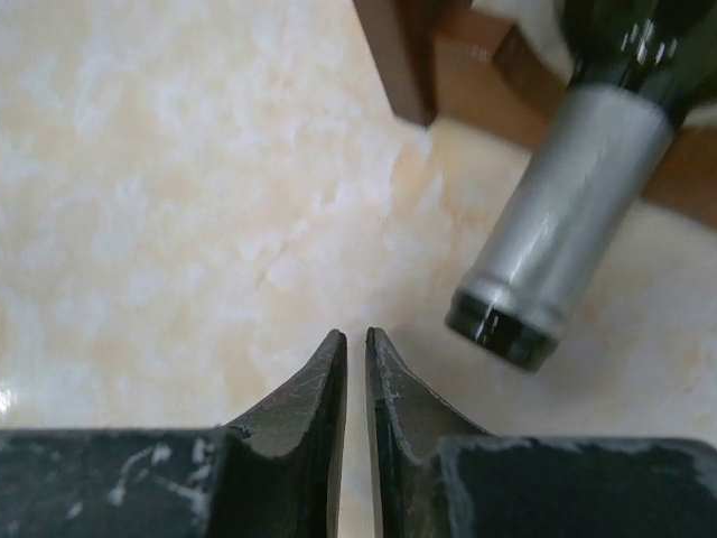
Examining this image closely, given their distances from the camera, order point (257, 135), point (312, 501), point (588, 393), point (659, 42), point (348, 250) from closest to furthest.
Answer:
point (312, 501)
point (659, 42)
point (588, 393)
point (348, 250)
point (257, 135)

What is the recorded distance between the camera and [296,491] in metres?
0.058

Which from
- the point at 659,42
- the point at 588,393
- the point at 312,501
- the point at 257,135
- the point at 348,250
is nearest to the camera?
the point at 312,501

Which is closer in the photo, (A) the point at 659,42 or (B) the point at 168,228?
(A) the point at 659,42

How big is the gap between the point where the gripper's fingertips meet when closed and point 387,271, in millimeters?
29

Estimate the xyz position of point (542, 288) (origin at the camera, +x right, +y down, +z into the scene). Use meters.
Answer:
(0.041, 0.004, 0.108)

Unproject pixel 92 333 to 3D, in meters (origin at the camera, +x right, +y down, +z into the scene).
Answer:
(-0.105, 0.026, 0.193)

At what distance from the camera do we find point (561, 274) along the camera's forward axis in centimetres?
10.8

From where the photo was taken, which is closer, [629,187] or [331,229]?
[629,187]

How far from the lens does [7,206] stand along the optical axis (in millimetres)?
223

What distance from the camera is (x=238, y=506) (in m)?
0.043

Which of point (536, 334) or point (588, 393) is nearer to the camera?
point (536, 334)

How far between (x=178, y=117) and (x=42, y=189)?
0.238ft

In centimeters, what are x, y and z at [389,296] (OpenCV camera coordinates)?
(1.1, 0.9, 16.5)

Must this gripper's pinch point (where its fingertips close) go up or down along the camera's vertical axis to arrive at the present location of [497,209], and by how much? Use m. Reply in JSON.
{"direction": "up", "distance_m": 0.042}

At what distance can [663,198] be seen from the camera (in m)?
0.140

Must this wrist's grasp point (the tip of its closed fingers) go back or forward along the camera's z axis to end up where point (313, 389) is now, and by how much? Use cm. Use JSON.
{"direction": "back", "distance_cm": 5.4}

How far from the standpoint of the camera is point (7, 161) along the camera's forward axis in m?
0.230

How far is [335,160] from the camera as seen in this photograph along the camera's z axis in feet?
0.601

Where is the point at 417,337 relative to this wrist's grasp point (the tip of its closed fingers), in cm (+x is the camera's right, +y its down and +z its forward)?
(2.0, 0.1, 1.0)

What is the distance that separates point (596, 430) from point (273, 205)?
0.435 feet

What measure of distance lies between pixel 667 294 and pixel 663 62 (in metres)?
0.069

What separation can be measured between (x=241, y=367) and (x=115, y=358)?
5.4 cm

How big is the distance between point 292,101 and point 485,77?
0.280 ft

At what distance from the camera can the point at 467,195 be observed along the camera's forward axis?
16.6 centimetres

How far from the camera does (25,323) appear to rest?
204 mm

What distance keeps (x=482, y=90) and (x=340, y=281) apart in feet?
0.254
